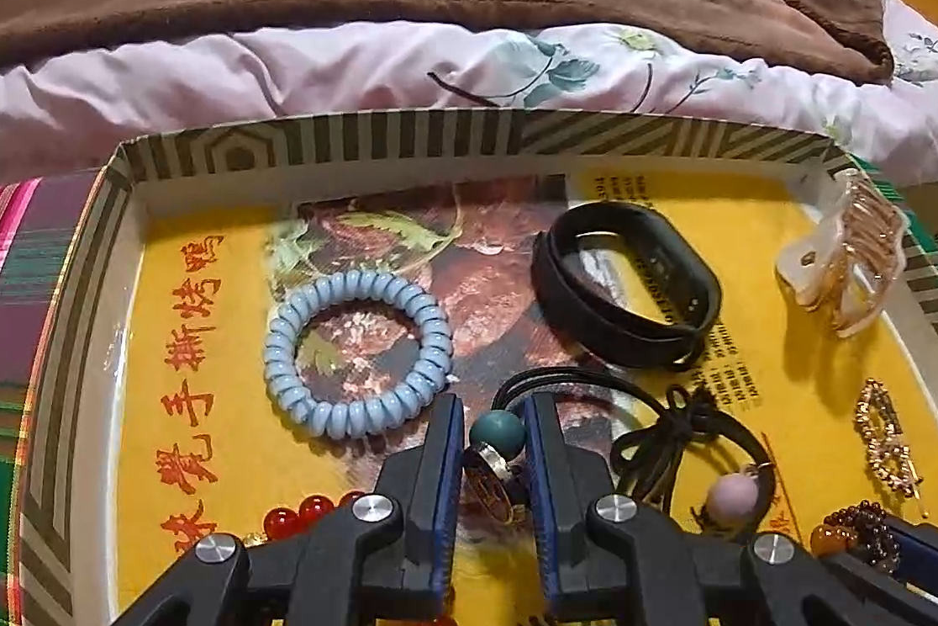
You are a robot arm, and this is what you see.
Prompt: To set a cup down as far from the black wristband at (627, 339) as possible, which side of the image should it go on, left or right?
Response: left

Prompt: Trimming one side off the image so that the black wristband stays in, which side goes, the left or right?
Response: left

